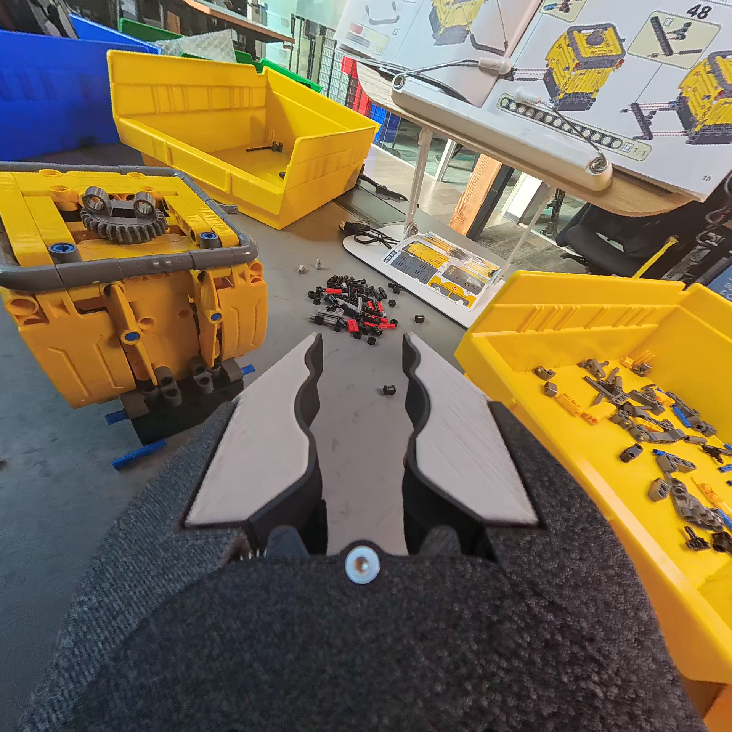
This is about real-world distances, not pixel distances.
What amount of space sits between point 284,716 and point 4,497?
18.2 centimetres

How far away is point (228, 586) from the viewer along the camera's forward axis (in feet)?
0.159

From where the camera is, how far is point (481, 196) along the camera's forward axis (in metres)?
2.296

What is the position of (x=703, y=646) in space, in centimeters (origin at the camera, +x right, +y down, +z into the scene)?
(14.2, 11.8, 12.9)

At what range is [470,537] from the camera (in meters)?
0.065

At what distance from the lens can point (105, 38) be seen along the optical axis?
431 mm

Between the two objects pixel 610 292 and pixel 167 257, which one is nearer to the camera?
pixel 167 257

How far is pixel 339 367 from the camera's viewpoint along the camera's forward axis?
24.7cm

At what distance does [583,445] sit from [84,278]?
0.325 m

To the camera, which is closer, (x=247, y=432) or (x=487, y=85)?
(x=247, y=432)

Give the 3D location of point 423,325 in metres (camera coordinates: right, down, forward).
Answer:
(0.060, -0.043, 0.322)

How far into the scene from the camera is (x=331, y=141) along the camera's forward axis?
1.206 feet

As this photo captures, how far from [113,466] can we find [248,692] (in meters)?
0.160

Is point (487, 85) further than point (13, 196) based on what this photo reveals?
Yes

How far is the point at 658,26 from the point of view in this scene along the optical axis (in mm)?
221

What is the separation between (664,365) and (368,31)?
18.54 inches

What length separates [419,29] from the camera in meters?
0.275
